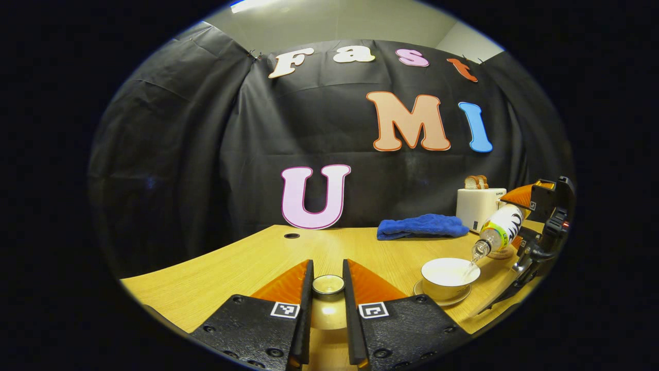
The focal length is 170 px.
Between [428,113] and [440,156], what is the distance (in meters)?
0.229

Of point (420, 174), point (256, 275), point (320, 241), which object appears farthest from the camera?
point (420, 174)

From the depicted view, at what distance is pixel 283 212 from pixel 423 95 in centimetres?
89.5

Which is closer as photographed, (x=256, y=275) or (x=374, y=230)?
(x=256, y=275)

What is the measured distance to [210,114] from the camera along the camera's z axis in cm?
48.8

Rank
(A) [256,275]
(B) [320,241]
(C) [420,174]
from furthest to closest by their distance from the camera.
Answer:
(C) [420,174] > (B) [320,241] > (A) [256,275]

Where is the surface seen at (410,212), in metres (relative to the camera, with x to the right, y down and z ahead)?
(0.339, 0.114, 0.617)

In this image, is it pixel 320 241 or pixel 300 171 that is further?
pixel 300 171

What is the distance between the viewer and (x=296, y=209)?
0.665 m

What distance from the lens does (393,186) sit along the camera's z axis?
2.070 ft

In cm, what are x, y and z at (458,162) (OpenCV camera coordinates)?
(57.1, -12.8, 55.0)

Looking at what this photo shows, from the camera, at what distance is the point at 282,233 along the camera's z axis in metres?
0.569

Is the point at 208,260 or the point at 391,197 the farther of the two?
the point at 391,197

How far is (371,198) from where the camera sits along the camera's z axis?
651 millimetres

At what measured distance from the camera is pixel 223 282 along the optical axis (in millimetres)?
203

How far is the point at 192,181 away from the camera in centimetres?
44.4

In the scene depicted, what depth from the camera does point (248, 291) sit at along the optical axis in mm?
192

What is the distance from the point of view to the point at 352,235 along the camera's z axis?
55.6cm

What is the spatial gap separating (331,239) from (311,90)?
0.763 m

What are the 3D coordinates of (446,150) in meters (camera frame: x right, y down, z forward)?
(0.508, -0.186, 0.562)

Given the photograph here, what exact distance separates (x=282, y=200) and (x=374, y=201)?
0.384 meters

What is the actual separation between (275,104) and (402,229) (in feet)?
2.752

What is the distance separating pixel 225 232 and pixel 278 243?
12.12 inches
